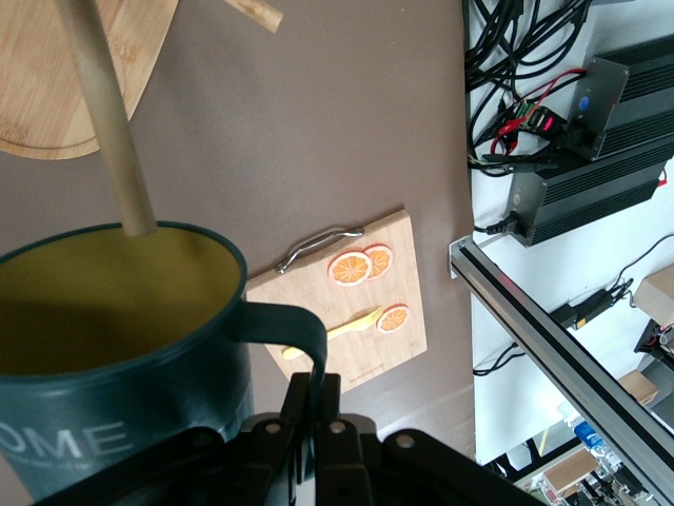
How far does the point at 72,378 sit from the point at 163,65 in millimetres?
305

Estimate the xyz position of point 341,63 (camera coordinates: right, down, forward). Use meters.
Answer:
(0.001, -0.180, 0.378)

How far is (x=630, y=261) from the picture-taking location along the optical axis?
2.978 ft

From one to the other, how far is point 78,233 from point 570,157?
58.6cm

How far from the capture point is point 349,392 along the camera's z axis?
2.488ft

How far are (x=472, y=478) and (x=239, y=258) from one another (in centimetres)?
9.3

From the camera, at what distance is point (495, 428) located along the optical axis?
1.261 metres

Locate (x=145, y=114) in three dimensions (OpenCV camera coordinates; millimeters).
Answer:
(-163, -120, 340)

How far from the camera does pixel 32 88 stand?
29.1cm

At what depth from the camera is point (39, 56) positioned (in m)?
0.282

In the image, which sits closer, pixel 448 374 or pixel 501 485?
pixel 501 485

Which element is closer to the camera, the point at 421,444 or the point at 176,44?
the point at 421,444

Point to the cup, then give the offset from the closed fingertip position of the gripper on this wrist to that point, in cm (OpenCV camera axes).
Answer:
(126,369), offset (-4.0, -3.6, -6.9)

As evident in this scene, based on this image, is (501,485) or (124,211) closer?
(501,485)

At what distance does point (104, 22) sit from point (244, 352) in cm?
28.1

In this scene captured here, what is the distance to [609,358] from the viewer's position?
1289mm

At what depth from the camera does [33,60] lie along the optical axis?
28.2 centimetres

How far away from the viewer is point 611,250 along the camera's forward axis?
0.838 m
